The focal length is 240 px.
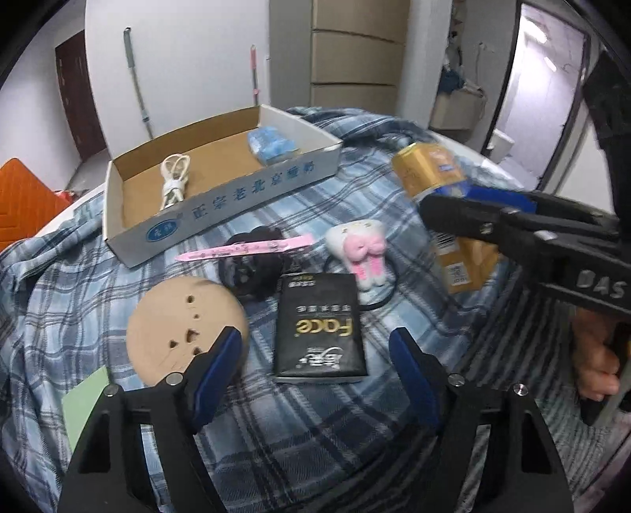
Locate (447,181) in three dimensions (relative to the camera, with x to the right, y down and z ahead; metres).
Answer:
(0.073, -0.047, 0.114)

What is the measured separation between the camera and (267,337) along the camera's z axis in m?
0.142

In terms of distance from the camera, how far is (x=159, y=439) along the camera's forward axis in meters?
0.043

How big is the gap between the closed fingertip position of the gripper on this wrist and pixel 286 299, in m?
0.023

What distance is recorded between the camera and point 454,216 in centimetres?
9.6

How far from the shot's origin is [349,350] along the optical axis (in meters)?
0.117

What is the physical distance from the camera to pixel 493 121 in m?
1.508

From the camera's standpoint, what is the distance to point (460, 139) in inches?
75.67

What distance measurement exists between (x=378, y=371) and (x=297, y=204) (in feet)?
0.536

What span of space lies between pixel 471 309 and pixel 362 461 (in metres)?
0.126

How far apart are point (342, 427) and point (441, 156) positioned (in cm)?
16.5

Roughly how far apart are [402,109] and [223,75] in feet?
3.554

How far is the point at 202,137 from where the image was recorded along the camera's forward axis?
0.944ft

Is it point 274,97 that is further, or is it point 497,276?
point 274,97

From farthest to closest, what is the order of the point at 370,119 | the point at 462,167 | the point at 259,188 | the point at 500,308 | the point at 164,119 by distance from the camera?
the point at 164,119
the point at 370,119
the point at 462,167
the point at 259,188
the point at 500,308

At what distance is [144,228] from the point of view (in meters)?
0.152

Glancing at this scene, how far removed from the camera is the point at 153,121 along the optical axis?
86.6 cm

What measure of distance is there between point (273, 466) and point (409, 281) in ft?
0.498

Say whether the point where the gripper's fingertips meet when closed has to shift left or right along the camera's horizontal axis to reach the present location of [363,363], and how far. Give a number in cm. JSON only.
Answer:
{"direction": "right", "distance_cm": 2.5}

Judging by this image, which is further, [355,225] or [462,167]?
[462,167]

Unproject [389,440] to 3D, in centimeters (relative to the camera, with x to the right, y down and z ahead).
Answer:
(3.9, 9.1, 9.8)

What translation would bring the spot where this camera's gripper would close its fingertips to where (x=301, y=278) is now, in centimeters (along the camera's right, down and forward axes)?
(-0.8, -2.8, 1.4)

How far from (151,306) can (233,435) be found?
0.095m

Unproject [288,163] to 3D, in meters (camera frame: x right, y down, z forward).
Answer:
(-0.024, -0.093, 0.205)

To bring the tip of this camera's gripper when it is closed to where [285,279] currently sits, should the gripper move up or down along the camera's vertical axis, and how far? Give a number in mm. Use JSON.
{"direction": "up", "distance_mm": 27}

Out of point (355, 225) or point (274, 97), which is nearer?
point (355, 225)

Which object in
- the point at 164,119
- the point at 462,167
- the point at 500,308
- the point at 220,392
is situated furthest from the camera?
the point at 164,119
